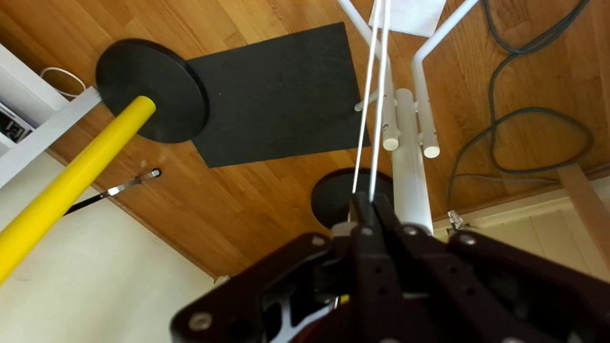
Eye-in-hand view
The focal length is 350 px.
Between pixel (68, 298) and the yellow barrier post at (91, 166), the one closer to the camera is the yellow barrier post at (91, 166).
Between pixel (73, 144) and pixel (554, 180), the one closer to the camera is pixel (554, 180).
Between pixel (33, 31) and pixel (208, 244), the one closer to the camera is pixel (33, 31).
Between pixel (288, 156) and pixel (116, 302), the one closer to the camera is pixel (288, 156).
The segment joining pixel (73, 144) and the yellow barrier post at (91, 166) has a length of 0.63m.
